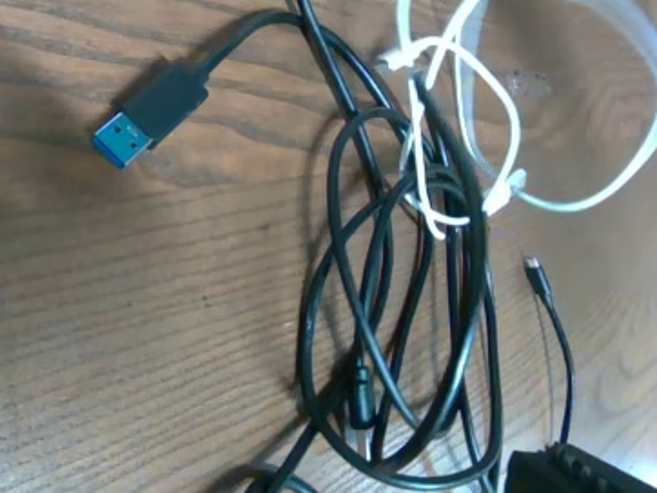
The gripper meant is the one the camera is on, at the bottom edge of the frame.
fingertips to the blue-tipped USB plug at pixel (151, 115), full move in tool frame pls
Use m.
Answer: 0.027 meters to the left, 0.037 meters up and 0.106 meters forward, gripper frame.
